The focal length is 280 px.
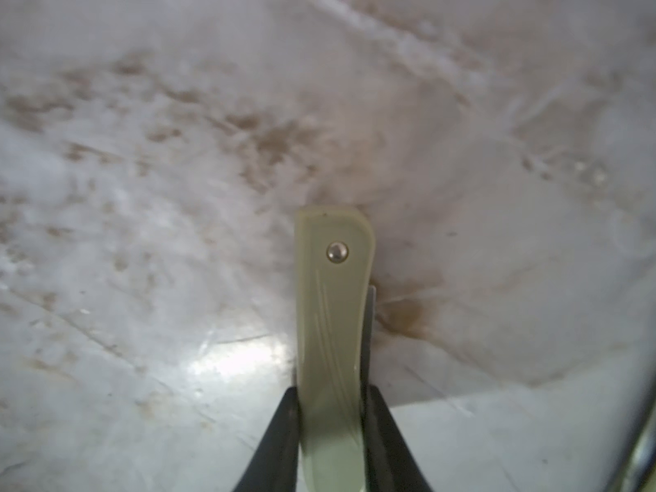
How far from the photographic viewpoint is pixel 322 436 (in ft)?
0.273

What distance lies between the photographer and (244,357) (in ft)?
0.312

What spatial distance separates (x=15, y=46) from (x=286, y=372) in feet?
0.373

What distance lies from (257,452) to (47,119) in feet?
0.328

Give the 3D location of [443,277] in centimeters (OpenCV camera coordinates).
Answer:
(3.5, 0.9, 8.3)

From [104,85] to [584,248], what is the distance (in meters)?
0.139

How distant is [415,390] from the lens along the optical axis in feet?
0.310

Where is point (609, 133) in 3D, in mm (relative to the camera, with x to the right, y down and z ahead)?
(72, -27, 69)

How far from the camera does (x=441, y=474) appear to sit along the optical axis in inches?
4.10

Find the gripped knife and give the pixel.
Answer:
[332, 306]

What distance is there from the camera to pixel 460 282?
83 millimetres

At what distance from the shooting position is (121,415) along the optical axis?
0.347 feet

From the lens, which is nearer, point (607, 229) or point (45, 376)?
point (607, 229)

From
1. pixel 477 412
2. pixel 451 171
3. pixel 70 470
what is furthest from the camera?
pixel 70 470

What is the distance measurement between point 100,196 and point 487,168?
4.36 inches

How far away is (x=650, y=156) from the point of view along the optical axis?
7.0cm

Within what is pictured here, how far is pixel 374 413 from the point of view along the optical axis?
0.262 feet

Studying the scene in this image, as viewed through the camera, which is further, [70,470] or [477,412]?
[70,470]
